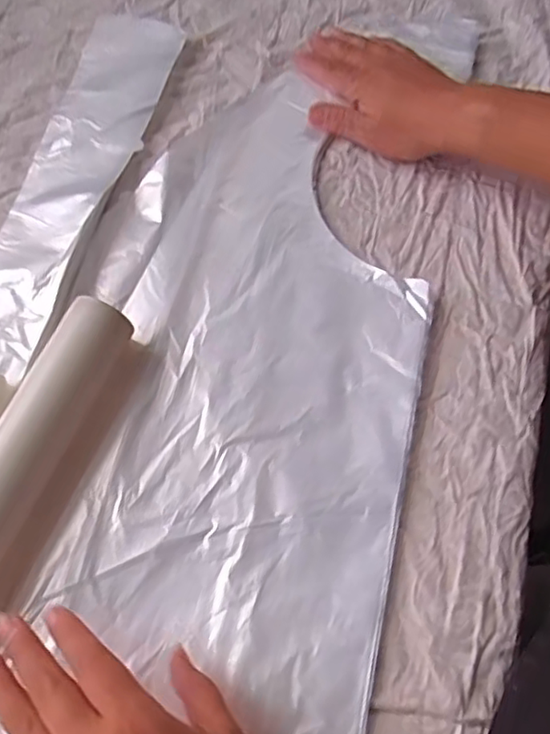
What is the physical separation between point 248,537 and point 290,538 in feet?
0.079

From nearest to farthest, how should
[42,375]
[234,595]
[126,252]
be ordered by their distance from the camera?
1. [234,595]
2. [42,375]
3. [126,252]

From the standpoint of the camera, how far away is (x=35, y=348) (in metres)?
0.414

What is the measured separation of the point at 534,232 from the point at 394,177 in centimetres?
10.8

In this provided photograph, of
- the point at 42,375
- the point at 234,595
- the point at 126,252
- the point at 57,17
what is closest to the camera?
the point at 234,595

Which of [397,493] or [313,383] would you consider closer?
[397,493]

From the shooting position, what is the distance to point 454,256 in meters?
0.445

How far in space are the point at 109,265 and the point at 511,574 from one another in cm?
33.0

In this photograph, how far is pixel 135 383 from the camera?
15.83 inches

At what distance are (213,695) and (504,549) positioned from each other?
18.3 cm

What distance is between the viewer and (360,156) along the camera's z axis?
48.8 cm

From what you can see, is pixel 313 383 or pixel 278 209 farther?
pixel 278 209

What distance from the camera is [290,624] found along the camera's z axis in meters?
0.334

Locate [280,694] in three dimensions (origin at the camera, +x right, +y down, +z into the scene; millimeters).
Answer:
(3, 171, 318)

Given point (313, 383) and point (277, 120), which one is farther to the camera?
point (277, 120)

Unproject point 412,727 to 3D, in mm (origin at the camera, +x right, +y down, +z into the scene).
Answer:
(72, 188, 314)

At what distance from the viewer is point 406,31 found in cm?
52.9

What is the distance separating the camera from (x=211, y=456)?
0.378 metres

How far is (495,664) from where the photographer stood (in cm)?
32.8

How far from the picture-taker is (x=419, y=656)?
1.078 feet

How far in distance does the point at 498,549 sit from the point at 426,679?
0.084 metres

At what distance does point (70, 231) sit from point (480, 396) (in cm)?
29.5

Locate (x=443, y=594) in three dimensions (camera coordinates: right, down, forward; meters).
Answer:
(0.094, 0.127, 0.342)
